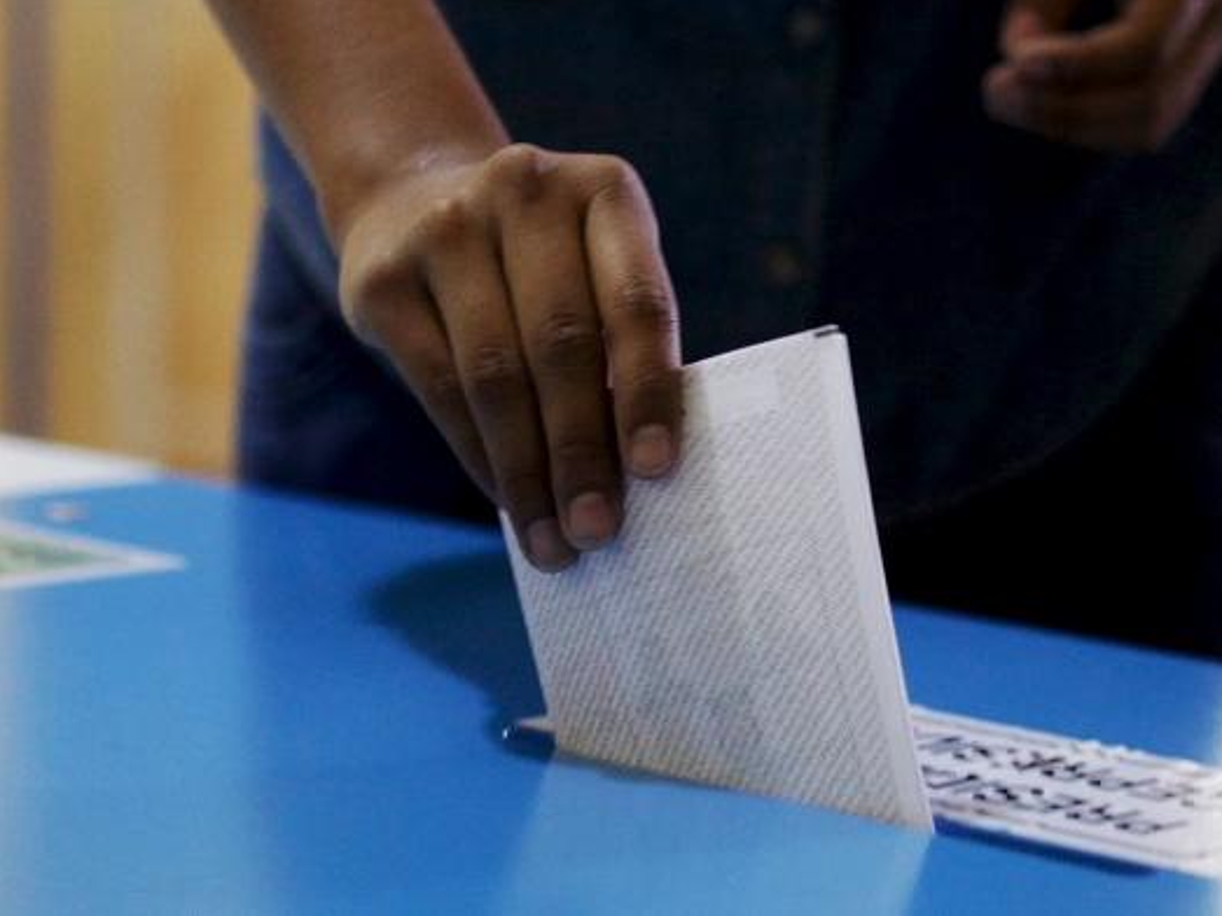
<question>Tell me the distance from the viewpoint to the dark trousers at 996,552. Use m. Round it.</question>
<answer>1.56</answer>
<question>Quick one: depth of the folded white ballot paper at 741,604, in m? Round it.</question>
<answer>1.09</answer>
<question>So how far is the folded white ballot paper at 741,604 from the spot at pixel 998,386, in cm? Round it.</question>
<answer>48</answer>
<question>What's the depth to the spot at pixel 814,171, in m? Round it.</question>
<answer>1.52</answer>
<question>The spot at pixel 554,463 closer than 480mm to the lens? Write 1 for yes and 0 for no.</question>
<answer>0</answer>
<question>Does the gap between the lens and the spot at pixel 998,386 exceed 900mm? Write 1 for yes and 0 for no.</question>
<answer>1</answer>
